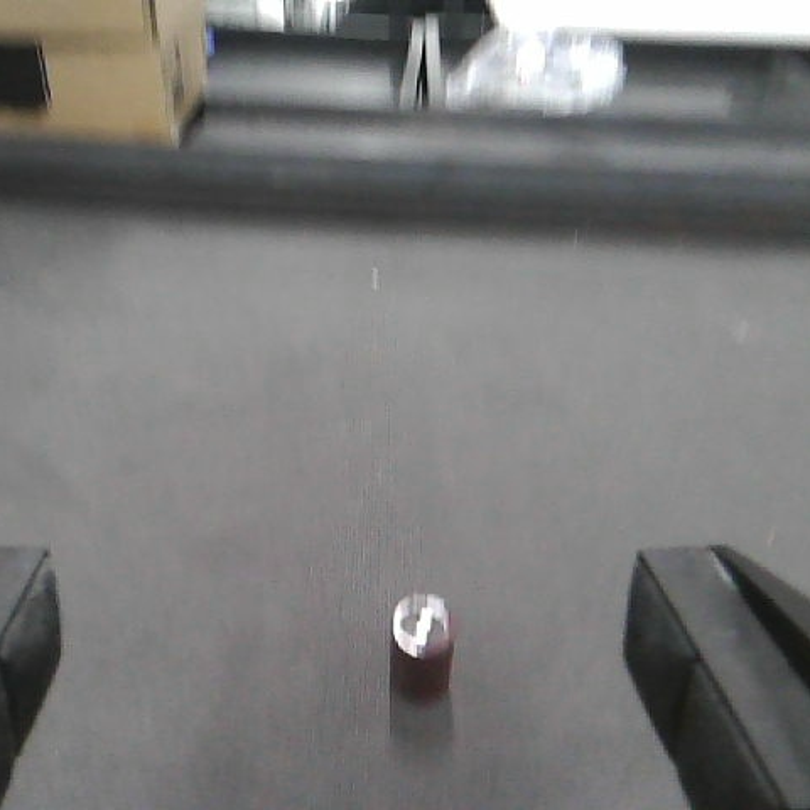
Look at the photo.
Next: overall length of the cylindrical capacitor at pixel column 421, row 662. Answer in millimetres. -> 48 millimetres
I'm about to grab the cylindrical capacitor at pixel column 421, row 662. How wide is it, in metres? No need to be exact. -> 0.03 metres
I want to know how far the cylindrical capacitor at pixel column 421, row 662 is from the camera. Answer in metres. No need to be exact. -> 0.37 metres
